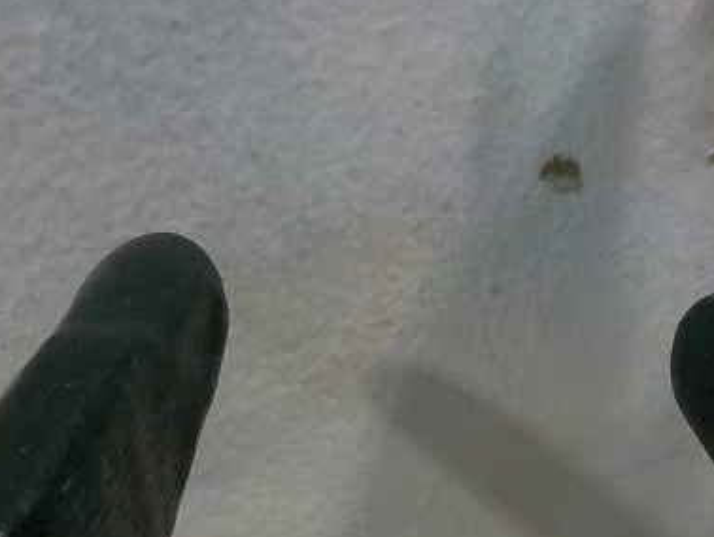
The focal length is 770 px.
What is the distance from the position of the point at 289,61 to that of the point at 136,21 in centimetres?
2.4

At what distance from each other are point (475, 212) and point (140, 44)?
69 millimetres

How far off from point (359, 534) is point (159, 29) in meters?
0.127

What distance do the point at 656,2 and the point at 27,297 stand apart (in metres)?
0.123

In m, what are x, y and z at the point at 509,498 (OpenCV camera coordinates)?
(0.040, 0.059, 0.198)

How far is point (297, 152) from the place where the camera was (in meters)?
0.133

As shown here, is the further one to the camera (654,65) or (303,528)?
(303,528)

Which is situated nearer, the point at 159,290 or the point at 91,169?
the point at 159,290

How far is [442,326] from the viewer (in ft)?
0.537

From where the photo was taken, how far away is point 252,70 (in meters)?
0.124

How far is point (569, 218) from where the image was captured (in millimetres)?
159

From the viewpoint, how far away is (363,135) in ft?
0.444

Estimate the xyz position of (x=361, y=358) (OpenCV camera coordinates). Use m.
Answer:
(0.001, 0.019, 0.162)

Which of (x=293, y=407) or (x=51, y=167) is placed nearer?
(x=51, y=167)

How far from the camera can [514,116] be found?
14.3 centimetres

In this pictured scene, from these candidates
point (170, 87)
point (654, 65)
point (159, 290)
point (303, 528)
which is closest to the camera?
point (159, 290)

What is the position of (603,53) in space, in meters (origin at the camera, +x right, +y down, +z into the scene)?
(0.046, -0.040, 0.141)

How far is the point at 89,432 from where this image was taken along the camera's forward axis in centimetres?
6.5

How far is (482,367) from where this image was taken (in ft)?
0.568

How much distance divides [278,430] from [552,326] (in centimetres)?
6.5

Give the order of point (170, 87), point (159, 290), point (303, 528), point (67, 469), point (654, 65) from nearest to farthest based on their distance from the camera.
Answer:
point (67, 469) < point (159, 290) < point (170, 87) < point (654, 65) < point (303, 528)

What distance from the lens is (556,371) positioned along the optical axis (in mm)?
180

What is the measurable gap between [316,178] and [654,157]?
72mm
